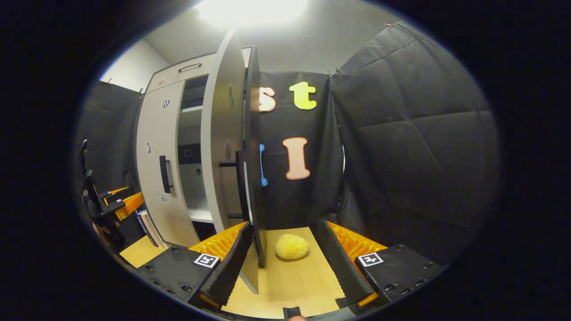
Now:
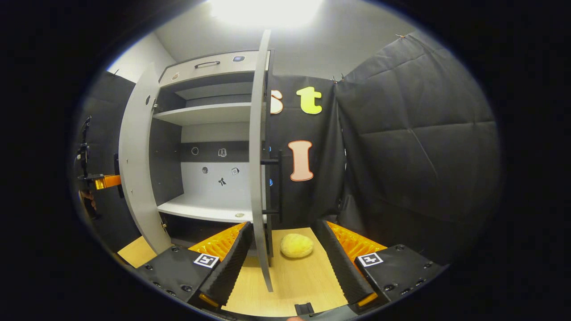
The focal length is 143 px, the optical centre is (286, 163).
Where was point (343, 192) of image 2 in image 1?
[342, 190]
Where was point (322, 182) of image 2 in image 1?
[320, 180]
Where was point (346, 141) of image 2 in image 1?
[343, 136]
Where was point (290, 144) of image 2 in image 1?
[284, 142]
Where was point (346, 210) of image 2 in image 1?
[347, 209]
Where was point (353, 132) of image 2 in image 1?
[349, 126]
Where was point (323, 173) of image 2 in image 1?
[321, 170]
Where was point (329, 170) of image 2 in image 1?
[327, 168]
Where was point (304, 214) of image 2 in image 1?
[302, 213]
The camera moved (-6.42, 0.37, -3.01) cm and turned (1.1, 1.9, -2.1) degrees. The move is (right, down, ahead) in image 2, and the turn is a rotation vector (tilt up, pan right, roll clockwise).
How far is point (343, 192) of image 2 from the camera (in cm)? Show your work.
In image 1: (342, 190)
Lens distortion: too large to triangulate
Estimated depth ≈ 104.6 cm
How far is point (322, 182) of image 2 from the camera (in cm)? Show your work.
In image 1: (320, 180)
Lens distortion: small
With the camera's turn undone = (320, 180) rotated by (-1.1, -1.9, 2.1) degrees = (314, 184)
Disparity in x = 314 - 322 = -8 px, too small to triangulate
Estimated depth ≈ 105.3 cm
